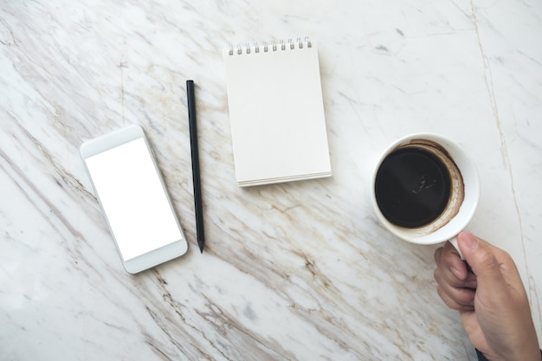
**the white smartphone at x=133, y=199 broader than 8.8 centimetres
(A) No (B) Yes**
(A) No

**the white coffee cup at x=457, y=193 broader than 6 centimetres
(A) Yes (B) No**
(A) Yes

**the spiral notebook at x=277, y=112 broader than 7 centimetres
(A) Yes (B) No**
(A) Yes

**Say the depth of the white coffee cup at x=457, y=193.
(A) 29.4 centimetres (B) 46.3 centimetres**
(B) 46.3 centimetres

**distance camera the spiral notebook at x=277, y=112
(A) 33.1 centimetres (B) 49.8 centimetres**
(B) 49.8 centimetres

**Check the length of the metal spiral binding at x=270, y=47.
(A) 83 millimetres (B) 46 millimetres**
(A) 83 millimetres

